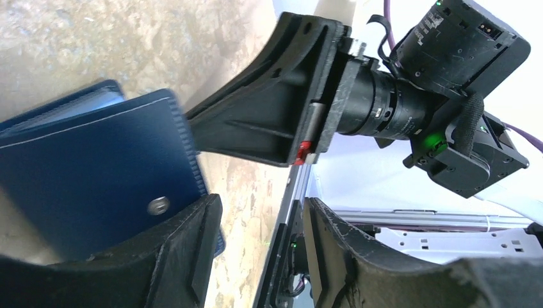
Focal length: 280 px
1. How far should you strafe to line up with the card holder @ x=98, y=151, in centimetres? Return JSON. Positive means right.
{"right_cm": -6.4}
